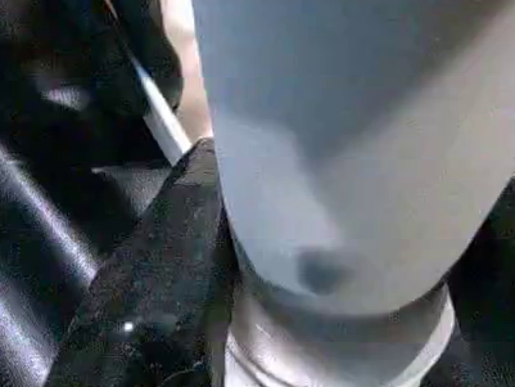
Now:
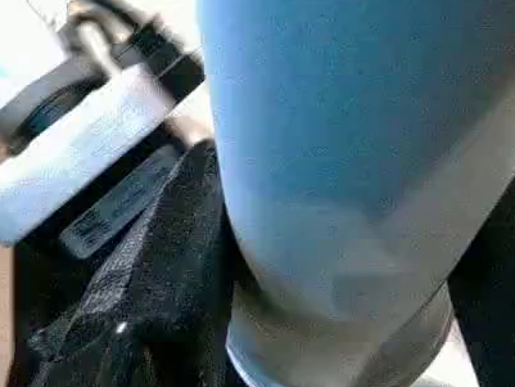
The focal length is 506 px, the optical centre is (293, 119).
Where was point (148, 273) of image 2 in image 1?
on the gripper
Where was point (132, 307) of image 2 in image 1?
on the gripper
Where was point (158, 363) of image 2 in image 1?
on the gripper
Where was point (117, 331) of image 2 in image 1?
on the gripper
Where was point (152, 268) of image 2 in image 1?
on the gripper
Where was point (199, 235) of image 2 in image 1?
on the gripper
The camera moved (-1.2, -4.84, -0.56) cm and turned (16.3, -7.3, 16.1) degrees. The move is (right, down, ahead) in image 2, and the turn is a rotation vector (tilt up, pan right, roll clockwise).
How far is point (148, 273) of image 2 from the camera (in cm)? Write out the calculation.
Match in image 1: it moves with the camera, so can't triangulate
Estimated depth ≈ 6.7 cm
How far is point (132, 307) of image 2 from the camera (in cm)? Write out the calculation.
Match in image 1: it moves with the camera, so can't triangulate
Estimated depth ≈ 6.2 cm
